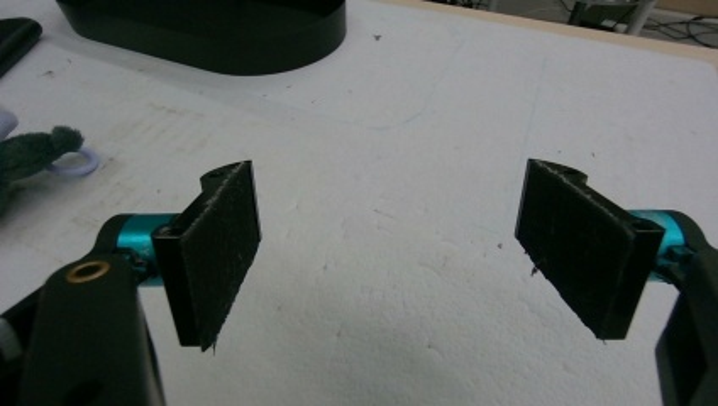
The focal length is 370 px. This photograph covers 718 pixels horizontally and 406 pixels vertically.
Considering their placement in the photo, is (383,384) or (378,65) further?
(378,65)

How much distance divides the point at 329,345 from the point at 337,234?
5.7cm

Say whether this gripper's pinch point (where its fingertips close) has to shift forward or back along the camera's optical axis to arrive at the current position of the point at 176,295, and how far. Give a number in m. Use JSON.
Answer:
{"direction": "back", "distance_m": 0.040}

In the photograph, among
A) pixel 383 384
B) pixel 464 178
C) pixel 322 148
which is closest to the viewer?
pixel 383 384

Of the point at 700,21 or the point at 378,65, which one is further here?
the point at 700,21

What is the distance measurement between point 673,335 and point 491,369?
8.5cm

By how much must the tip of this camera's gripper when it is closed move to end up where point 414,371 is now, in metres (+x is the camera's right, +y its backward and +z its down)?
(0.013, -0.030, 0.059)

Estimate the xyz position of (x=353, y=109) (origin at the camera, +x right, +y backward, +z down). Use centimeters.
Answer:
(-0.4, -25.9, -6.6)

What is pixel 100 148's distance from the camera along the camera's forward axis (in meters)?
0.236

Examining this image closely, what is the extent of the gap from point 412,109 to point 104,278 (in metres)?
0.224

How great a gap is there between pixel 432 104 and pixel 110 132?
0.222 m

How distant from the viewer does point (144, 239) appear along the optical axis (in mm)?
80

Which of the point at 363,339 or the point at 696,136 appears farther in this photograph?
the point at 696,136

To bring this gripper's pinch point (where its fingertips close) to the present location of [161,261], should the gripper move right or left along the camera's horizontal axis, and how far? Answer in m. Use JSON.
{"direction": "left", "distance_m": 0.047}

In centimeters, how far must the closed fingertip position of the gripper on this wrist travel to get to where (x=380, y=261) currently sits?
6.7

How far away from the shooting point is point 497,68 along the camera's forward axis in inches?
11.53

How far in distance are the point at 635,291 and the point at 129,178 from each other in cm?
24.1

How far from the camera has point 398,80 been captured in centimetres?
28.4

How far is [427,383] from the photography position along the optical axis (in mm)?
140

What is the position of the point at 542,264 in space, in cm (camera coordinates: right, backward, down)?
(5.0, -9.9, 1.7)

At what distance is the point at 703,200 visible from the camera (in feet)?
0.648

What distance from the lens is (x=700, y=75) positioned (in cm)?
28.1

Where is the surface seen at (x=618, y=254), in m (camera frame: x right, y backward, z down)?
(0.052, -0.073, 0.010)

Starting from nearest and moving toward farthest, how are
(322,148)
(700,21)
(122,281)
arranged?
(122,281), (322,148), (700,21)

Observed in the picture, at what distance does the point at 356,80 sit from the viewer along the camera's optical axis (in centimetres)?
28.5

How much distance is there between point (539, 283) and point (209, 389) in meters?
0.146

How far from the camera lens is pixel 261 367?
0.144 metres
